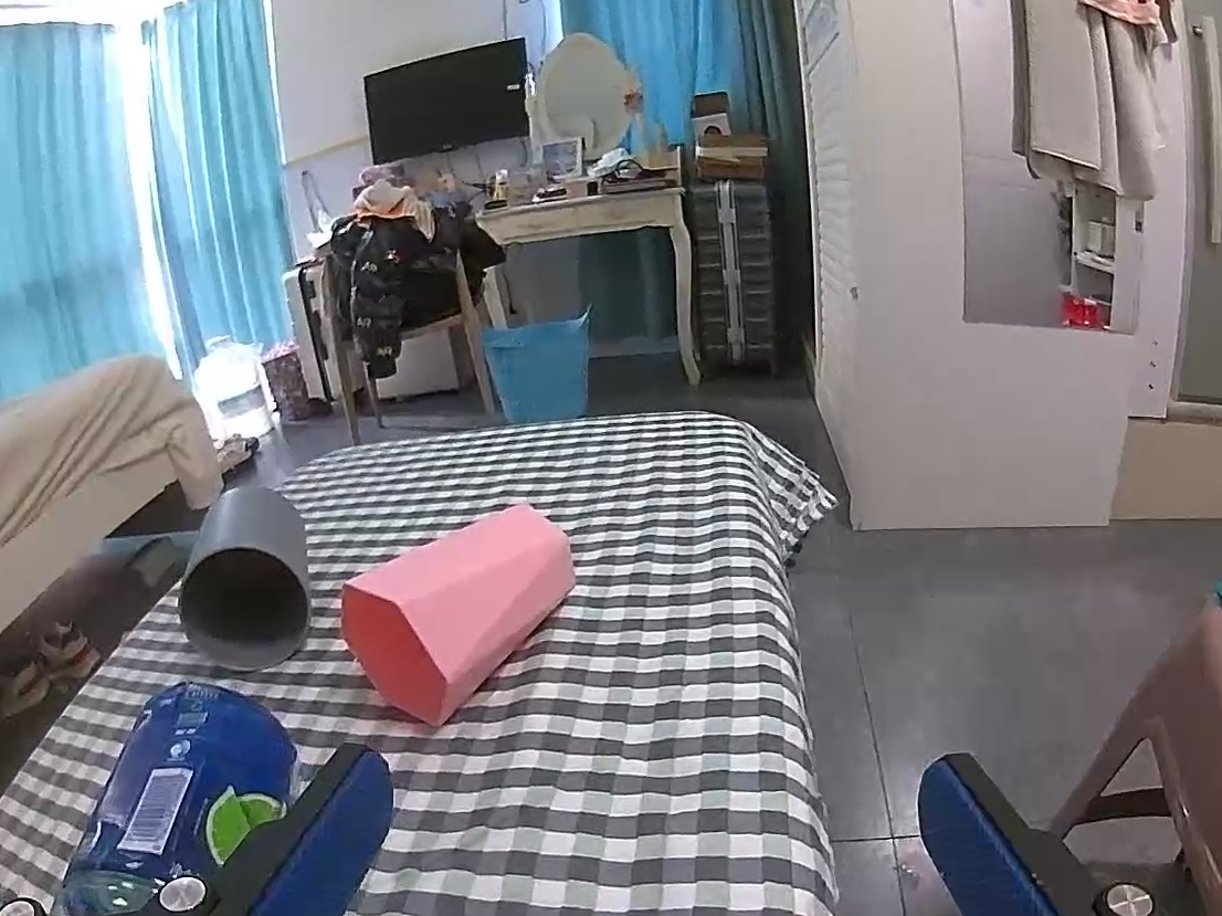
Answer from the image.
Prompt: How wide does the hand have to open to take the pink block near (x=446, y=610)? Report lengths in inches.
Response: 2.3 inches.

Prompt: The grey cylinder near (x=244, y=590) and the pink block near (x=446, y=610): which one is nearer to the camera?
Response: The pink block.

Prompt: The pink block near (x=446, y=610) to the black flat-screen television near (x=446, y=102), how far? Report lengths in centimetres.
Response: 284.1 centimetres.

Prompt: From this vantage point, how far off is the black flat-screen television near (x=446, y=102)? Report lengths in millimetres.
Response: 2224 millimetres.

